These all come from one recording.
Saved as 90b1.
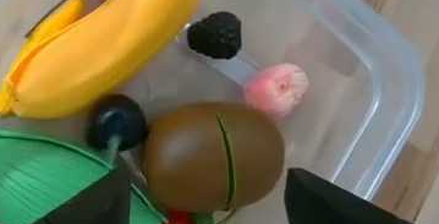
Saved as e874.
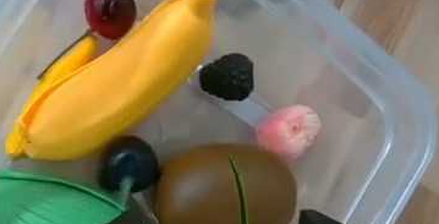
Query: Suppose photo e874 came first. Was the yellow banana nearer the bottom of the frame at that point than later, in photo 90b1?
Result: yes
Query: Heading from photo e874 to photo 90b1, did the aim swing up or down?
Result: down
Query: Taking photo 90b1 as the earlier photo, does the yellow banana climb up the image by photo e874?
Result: no
